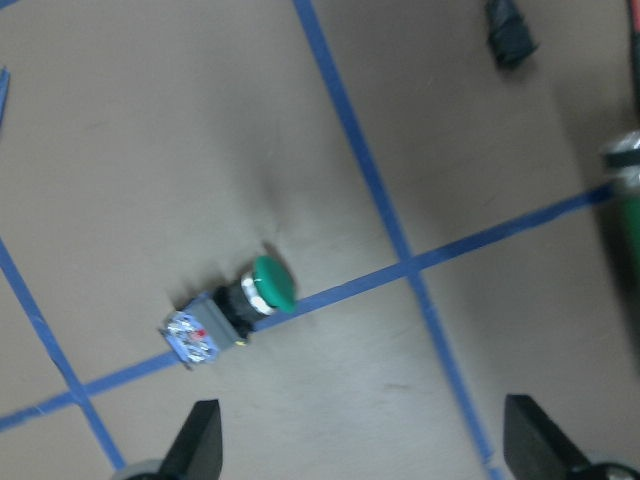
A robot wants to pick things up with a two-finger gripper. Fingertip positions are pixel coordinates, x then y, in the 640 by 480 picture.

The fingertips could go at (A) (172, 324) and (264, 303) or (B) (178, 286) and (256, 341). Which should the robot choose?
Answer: B

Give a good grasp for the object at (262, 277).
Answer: [[206, 268], [261, 343]]

